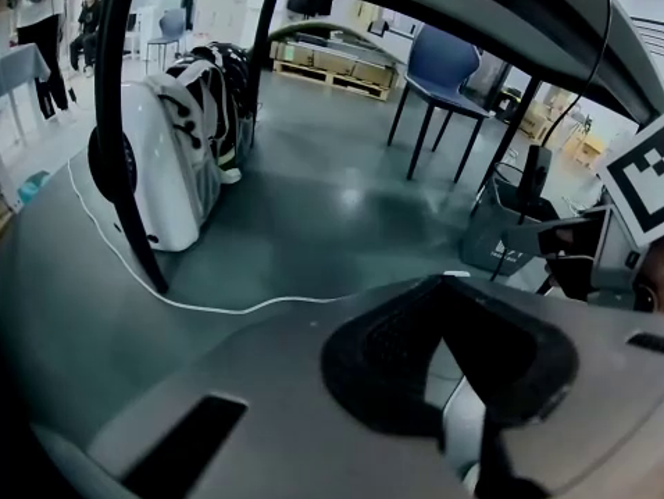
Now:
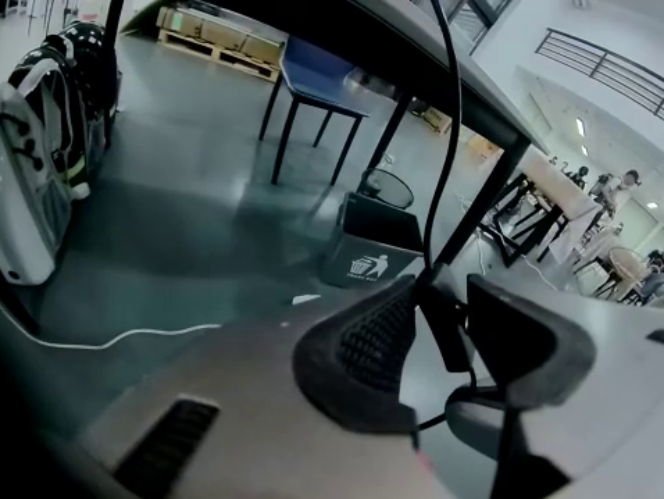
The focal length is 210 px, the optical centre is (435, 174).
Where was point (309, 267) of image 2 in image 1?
[450, 249]
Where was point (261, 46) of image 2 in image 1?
[370, 70]
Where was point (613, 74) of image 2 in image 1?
out of view
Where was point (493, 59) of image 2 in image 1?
hidden
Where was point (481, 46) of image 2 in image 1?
hidden
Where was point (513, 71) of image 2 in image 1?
hidden
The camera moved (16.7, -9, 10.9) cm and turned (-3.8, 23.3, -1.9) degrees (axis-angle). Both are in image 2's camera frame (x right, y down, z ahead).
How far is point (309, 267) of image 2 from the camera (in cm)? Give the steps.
In image 1: (450, 249)
Lens distortion: too large to triangulate
Depth by eye ≈ 61.2 cm
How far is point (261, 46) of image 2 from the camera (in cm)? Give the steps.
In image 1: (370, 70)
Lens distortion: too large to triangulate
Depth by eye ≈ 129.2 cm
